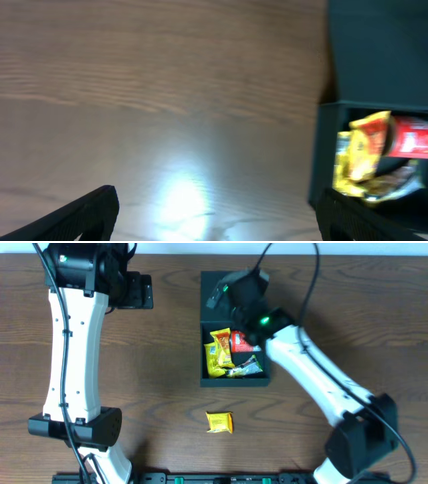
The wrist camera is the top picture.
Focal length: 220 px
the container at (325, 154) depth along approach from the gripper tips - 22.0cm
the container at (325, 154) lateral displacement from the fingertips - right by 17.7cm
